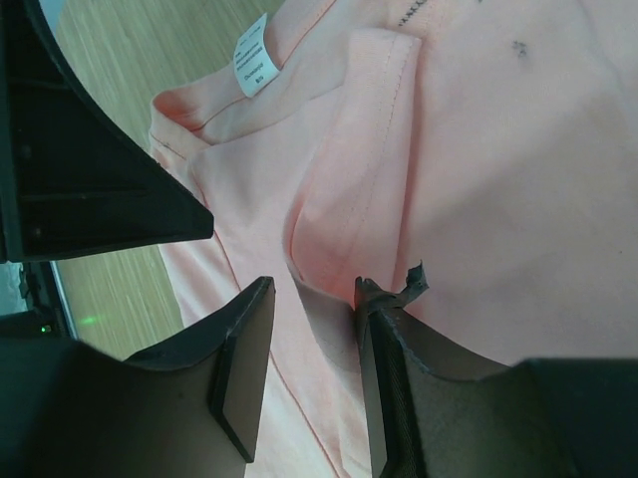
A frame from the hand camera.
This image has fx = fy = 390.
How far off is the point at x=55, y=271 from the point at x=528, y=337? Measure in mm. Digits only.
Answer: 447
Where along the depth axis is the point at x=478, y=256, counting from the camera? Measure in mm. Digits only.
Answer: 143
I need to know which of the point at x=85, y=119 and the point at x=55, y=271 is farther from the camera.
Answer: point at x=55, y=271
